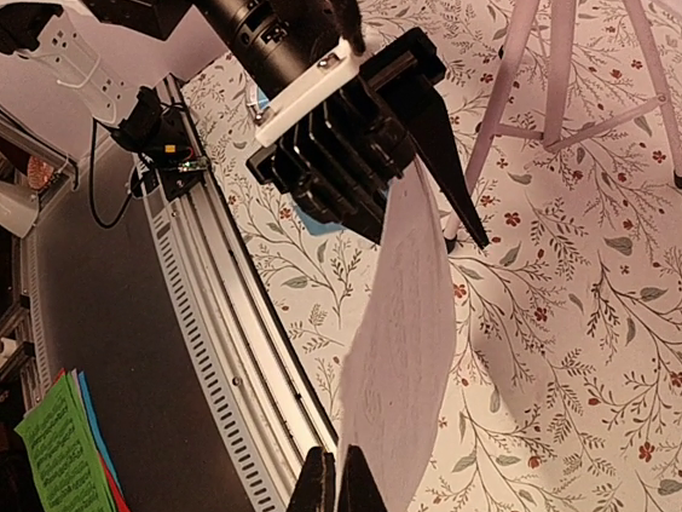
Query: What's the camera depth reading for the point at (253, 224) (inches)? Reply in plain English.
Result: Estimated at 20.7 inches.
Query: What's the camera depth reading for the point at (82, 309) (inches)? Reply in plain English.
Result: Estimated at 23.9 inches.
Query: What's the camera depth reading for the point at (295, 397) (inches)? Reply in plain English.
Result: Estimated at 17.0 inches.
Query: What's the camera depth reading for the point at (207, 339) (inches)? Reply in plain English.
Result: Estimated at 19.5 inches.
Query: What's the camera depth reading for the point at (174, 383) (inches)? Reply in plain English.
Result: Estimated at 19.4 inches.
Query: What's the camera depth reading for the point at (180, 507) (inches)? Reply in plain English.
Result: Estimated at 17.1 inches.
